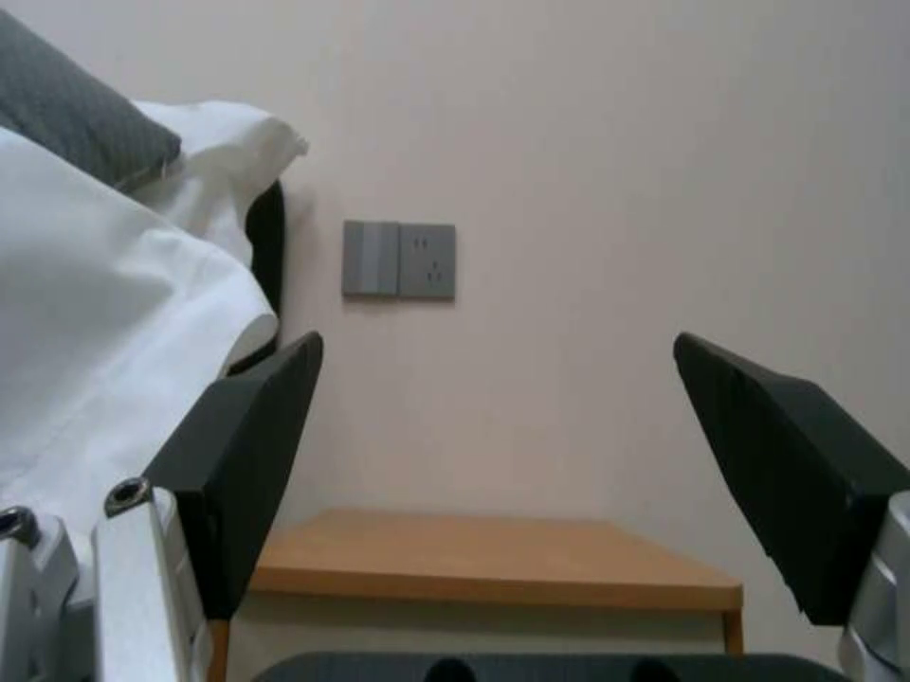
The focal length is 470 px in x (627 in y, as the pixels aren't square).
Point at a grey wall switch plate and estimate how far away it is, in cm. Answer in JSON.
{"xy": [425, 244], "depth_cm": 73.7}
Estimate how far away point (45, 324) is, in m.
0.122
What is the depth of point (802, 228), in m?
0.746
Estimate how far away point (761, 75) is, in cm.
77.7
